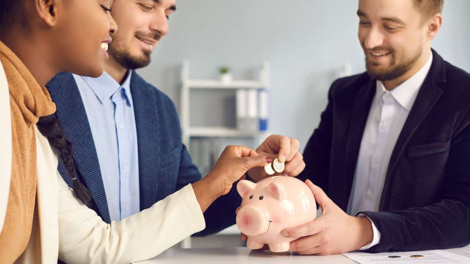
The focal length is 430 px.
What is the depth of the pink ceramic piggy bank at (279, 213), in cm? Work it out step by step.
Edge pixels: (236, 214), (316, 214)
True size ≈ 20.7 cm
Apparent size = 316 − 236 = 80 px
Distance from the camera = focal length × true size ÷ apparent size = 430 × 20.7 ÷ 80 = 111.3 cm
